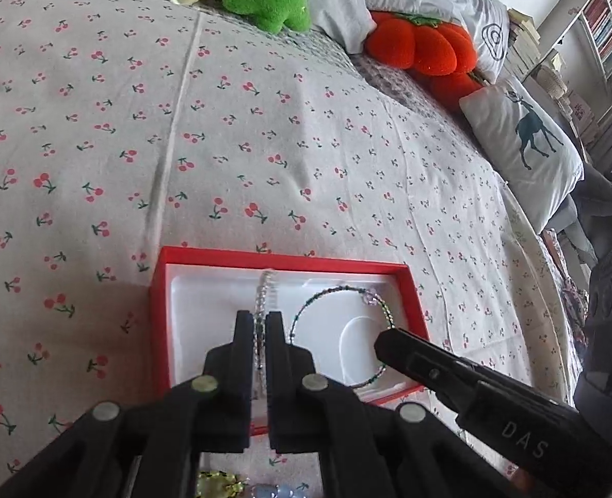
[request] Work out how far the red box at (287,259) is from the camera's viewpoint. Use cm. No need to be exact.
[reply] Close to 18 centimetres.
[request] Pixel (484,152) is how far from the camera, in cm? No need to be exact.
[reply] Looks like 71 centimetres.
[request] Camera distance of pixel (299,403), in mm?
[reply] Roughly 74 millimetres from the viewpoint.
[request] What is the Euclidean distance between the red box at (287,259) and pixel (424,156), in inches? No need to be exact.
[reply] approx 15 inches
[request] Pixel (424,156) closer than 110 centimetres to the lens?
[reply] Yep.
